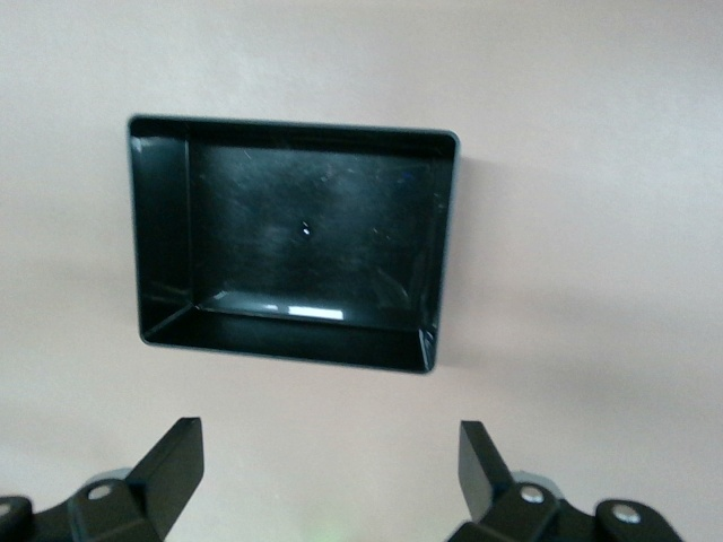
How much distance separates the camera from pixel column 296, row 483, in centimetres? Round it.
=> Looks like 61 centimetres.
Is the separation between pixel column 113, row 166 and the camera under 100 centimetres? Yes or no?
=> Yes
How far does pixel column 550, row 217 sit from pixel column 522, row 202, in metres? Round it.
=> Just about 0.04 metres.
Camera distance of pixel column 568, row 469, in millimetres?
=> About 565 millimetres from the camera.
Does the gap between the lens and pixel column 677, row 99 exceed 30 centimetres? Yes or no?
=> Yes
